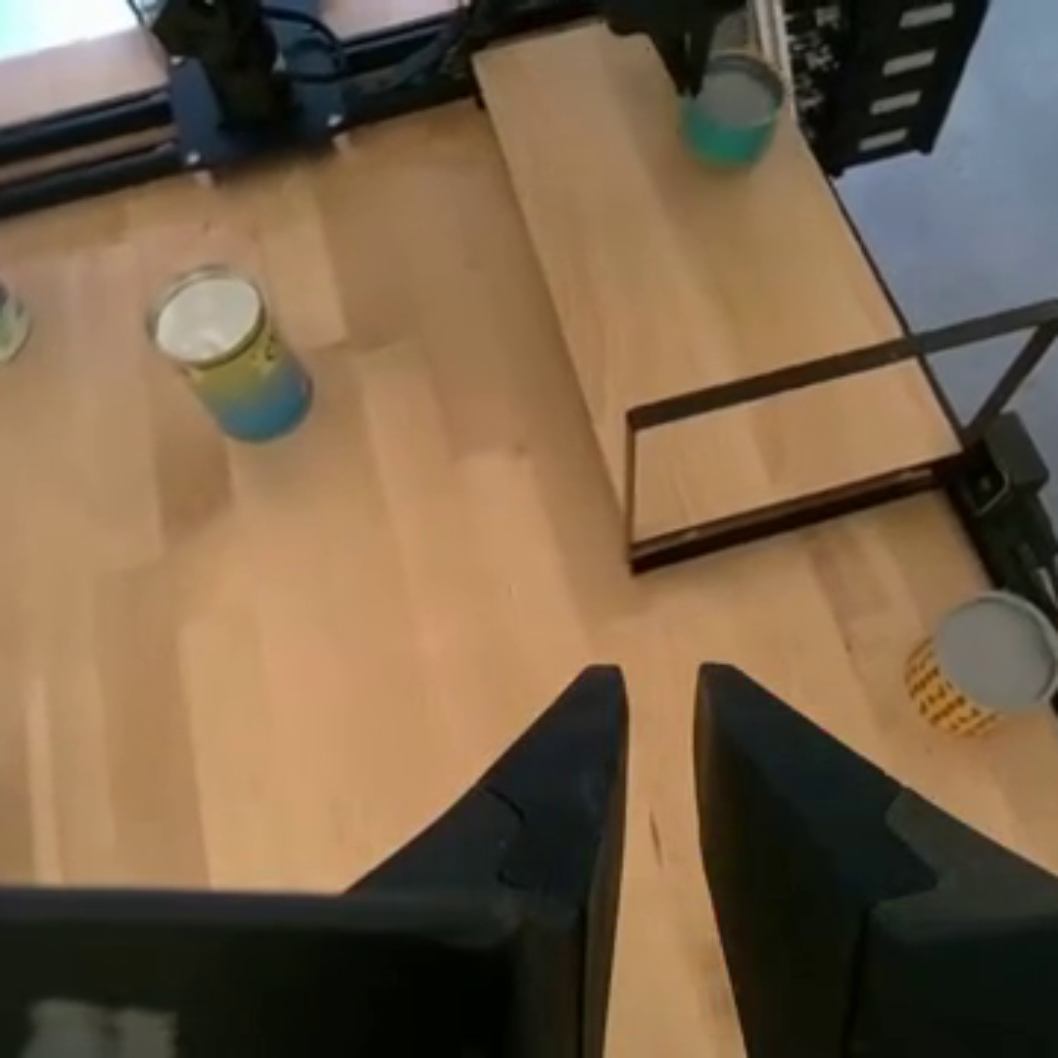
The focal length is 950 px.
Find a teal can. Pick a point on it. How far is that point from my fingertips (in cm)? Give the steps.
Where the fingertips would meet: pixel (651, 704), depth ≈ 11.0 cm
Teal can: pixel (727, 116), depth ≈ 60.4 cm
Forward = object depth - fingertip depth = 60.4 - 11.0 = 49.4 cm
Right of the fingertips ≈ 9.5 cm
Down from the fingertips ≈ -28.9 cm
Straight-line distance = √(forward² + right² + down²) = √(49.4² + 9.5² + (-28.9)²) = 58.0 cm
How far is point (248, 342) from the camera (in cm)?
54.5
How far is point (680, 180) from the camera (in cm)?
63.7
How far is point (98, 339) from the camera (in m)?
0.67
